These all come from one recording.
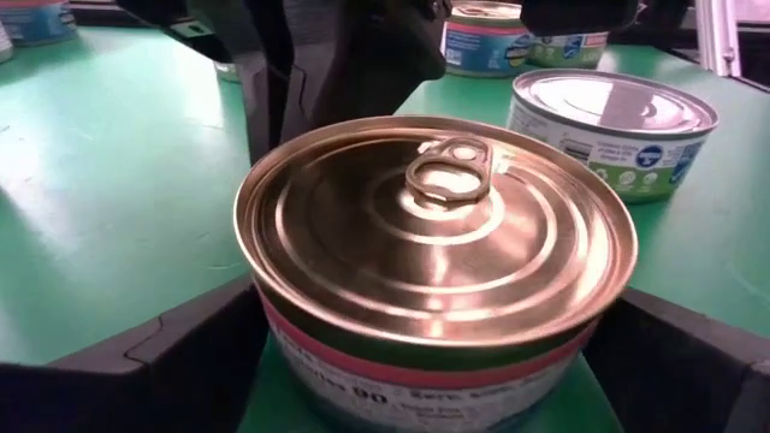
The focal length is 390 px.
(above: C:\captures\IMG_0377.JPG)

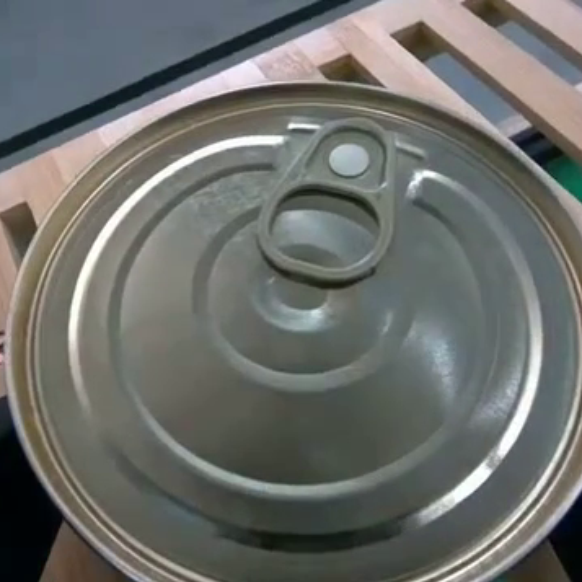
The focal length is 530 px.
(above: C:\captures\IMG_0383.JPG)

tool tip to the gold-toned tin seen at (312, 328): 32mm
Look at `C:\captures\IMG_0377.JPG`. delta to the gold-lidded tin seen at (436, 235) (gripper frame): right 0mm; up 24mm; back 19mm
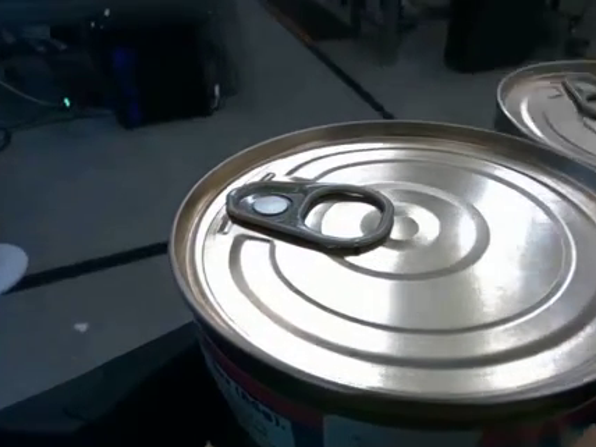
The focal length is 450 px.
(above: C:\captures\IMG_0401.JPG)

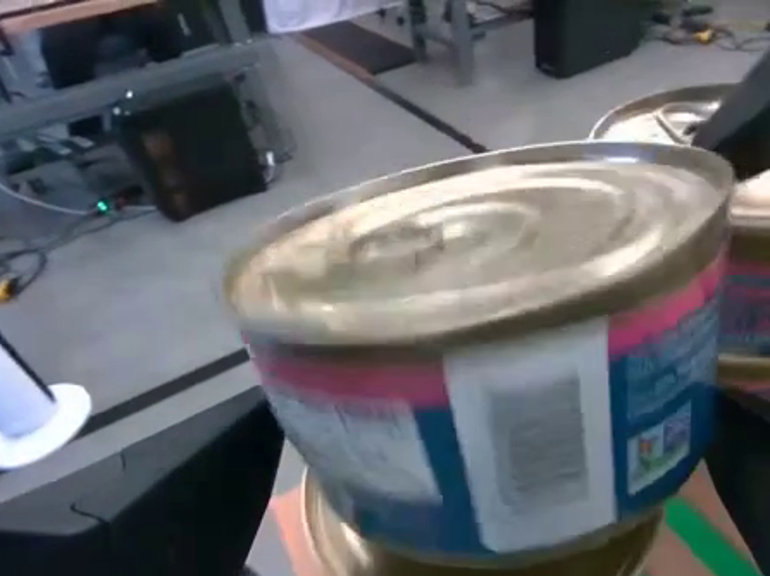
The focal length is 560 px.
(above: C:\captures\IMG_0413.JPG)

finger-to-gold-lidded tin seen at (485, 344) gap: 44mm
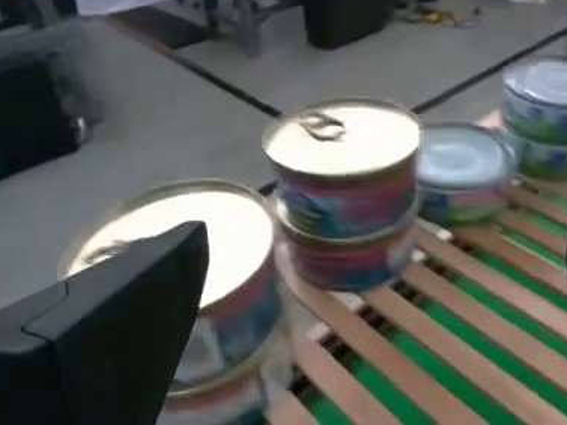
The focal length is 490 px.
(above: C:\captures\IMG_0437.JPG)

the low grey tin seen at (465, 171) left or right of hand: right
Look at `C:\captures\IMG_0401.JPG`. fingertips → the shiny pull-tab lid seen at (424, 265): 31mm
